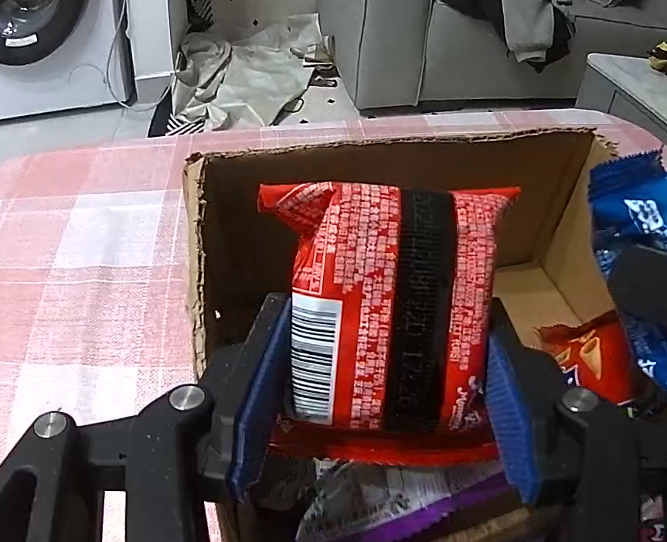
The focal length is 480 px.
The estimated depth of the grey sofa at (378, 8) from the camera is 1.31 m.
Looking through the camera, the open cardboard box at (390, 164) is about 0.28 m away.
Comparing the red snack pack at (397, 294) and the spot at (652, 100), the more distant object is the spot at (652, 100).
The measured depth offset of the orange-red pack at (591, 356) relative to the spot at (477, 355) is 0.15 m.
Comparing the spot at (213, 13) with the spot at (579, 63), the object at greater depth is the spot at (213, 13).
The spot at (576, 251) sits 0.34 m from the camera.
